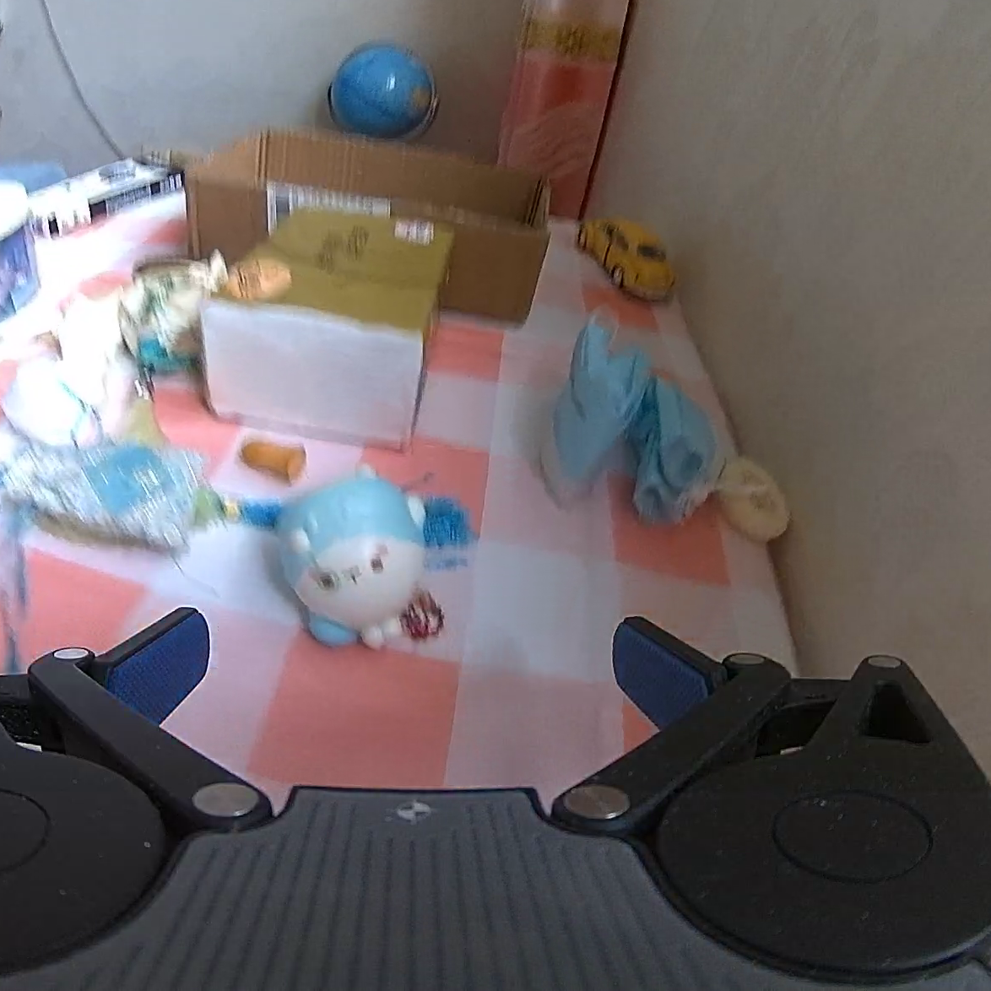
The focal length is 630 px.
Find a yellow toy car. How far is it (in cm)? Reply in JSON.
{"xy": [625, 250], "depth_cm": 44.5}
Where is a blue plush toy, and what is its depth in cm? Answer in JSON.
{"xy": [352, 539], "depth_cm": 18.1}
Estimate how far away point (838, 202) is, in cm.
24.0
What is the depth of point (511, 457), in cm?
28.2
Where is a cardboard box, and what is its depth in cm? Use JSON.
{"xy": [329, 360], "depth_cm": 25.0}
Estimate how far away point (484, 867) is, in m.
0.048
